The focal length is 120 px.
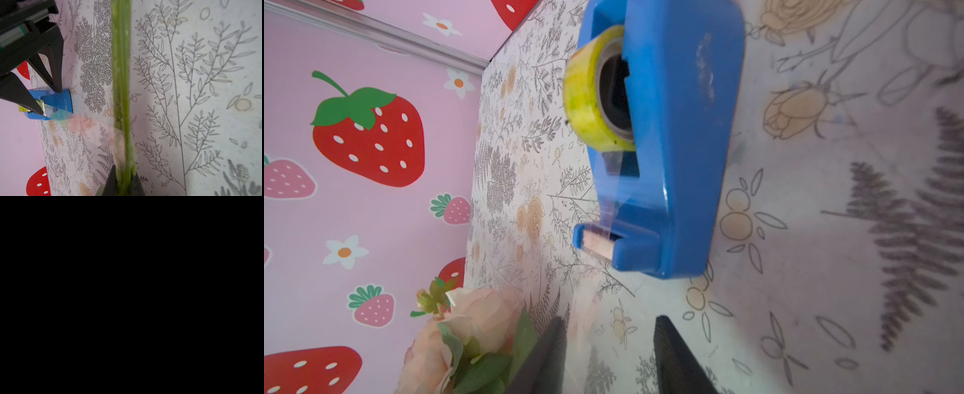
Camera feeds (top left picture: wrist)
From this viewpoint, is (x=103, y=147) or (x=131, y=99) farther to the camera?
(x=103, y=147)

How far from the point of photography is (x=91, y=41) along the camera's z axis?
15.1 cm

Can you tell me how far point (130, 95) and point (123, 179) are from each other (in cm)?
7.5

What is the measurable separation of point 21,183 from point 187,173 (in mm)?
474

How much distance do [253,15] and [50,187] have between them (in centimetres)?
58.2

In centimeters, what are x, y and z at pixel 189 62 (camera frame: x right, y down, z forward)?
(4.4, -2.5, 9.2)

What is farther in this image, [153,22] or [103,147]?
[103,147]

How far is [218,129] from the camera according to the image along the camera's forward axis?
0.088m

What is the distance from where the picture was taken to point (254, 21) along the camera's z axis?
0.072 meters

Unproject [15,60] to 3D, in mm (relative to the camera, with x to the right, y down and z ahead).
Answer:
(-94, -29, 91)

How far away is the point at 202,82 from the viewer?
89 millimetres

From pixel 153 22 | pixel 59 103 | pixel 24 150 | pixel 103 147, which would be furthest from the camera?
pixel 24 150

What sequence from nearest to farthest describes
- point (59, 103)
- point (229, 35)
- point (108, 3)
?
1. point (229, 35)
2. point (108, 3)
3. point (59, 103)

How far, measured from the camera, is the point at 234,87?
0.080m

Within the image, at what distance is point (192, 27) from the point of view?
88 mm

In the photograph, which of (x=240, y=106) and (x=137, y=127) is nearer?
(x=240, y=106)

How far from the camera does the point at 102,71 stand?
14.8 cm

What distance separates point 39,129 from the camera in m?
0.360

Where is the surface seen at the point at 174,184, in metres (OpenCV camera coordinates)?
(0.042, 0.079, 0.112)

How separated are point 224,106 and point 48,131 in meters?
0.377

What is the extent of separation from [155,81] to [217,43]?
1.93 inches

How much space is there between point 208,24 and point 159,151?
0.344ft

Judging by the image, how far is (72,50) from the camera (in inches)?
7.07
